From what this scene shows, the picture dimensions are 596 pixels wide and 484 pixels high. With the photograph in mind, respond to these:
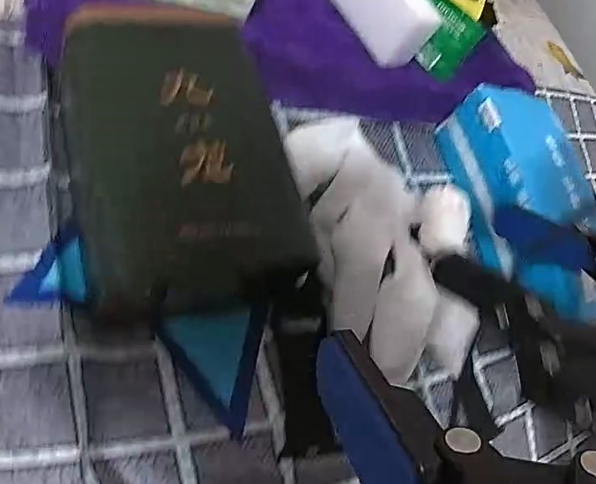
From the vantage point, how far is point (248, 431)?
20.4 centimetres

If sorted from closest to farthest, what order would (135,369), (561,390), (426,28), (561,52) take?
(561,390)
(135,369)
(426,28)
(561,52)

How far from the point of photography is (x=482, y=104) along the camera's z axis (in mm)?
299

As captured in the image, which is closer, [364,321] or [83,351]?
[83,351]

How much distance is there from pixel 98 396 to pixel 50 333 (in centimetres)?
3.1

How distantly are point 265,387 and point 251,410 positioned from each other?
0.041 ft

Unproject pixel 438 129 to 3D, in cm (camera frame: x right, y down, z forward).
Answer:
(9.9, -7.3, 33.6)

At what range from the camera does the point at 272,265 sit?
17.3 cm

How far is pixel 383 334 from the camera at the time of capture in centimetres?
22.7

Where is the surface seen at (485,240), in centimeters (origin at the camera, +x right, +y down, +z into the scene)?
(12.0, 0.1, 31.0)

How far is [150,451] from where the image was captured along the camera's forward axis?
18.2 cm

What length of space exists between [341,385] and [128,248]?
81mm

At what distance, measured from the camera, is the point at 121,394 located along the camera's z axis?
0.187 m

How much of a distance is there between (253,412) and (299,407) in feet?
0.071

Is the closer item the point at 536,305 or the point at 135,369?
the point at 536,305

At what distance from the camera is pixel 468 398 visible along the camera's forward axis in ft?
0.860

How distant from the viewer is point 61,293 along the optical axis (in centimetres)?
18.5

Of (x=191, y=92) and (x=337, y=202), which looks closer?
(x=191, y=92)

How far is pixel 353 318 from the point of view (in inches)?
8.93

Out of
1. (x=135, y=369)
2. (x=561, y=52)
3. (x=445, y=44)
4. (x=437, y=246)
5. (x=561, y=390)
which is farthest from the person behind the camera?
(x=561, y=52)

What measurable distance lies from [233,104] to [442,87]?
0.566 ft

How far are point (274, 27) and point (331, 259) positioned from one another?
0.537 ft

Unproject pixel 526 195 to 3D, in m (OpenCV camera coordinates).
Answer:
(0.136, -0.024, 0.278)
